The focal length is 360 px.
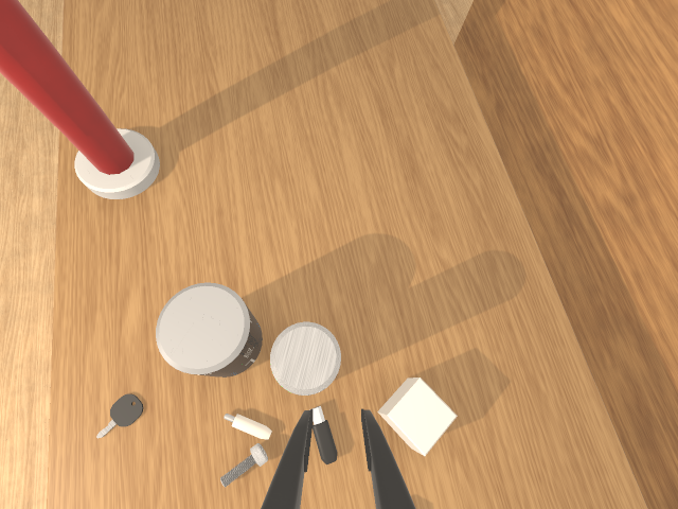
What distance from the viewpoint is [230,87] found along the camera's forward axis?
0.509 meters

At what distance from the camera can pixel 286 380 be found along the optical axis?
0.855ft

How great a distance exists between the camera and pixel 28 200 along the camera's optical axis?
125.3cm

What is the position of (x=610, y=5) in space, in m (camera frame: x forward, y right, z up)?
(0.519, 0.389, 0.356)

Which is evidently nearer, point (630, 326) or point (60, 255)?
point (60, 255)

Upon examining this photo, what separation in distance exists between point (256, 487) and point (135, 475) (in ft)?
0.379

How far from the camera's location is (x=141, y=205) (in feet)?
1.435

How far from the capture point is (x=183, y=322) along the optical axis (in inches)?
11.43

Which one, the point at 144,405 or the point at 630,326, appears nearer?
the point at 144,405

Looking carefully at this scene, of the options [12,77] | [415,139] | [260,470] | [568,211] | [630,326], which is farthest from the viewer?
[568,211]

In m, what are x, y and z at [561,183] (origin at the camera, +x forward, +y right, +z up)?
(0.659, 0.406, 0.128)

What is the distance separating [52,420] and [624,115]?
0.803 metres

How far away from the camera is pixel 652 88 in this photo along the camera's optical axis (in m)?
0.484

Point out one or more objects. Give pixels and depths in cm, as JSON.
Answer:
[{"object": "block", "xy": [417, 415], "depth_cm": 34.1}, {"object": "can", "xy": [305, 358], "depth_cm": 26.7}, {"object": "key", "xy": [123, 413], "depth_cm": 35.9}, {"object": "bolt", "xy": [246, 464], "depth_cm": 34.5}, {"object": "plug", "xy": [323, 437], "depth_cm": 35.8}]

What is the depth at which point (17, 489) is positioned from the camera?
0.979 metres

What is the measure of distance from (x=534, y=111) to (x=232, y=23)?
560 millimetres

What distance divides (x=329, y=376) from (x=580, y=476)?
321 mm

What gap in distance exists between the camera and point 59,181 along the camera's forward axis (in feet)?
1.435
